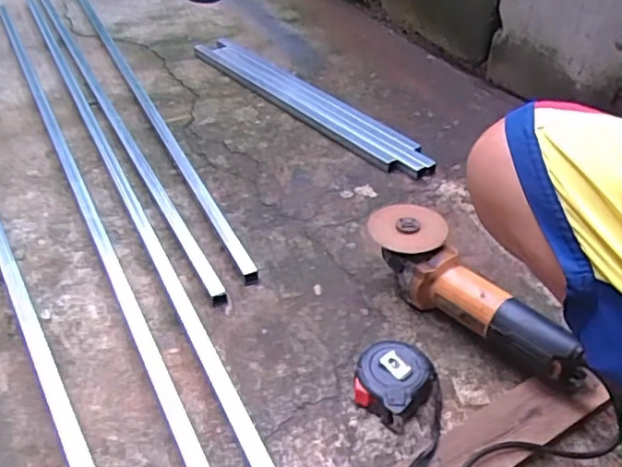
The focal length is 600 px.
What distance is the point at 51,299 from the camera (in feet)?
2.465

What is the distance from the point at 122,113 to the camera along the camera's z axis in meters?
1.116

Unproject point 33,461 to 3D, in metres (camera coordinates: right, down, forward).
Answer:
(-0.272, 0.224, 0.584)

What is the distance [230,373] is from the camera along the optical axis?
2.180ft

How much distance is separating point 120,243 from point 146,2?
967 millimetres

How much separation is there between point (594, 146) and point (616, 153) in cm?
1.4

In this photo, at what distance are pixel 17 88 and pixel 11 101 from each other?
44 millimetres

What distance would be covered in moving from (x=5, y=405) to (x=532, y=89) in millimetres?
990

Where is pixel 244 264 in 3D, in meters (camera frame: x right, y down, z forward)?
(-0.089, 0.041, 0.796)

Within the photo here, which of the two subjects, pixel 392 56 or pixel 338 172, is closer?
pixel 338 172

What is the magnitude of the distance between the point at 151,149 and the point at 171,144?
0.115 feet

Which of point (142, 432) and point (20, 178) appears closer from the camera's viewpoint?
point (142, 432)

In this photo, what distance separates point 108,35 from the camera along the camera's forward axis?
4.572 ft

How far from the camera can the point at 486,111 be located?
1150mm

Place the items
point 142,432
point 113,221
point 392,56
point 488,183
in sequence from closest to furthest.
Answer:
point 488,183 → point 142,432 → point 113,221 → point 392,56

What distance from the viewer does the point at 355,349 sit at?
0.692 m

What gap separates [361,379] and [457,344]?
14.5 cm

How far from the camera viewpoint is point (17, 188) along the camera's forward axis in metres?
0.927

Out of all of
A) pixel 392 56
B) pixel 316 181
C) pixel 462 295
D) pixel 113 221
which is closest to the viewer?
pixel 462 295

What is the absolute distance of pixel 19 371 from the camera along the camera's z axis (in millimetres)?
668

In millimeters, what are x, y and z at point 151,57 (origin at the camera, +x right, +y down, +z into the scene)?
(-351, -387, 1311)

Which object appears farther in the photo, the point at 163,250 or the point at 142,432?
the point at 163,250

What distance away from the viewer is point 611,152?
412 millimetres
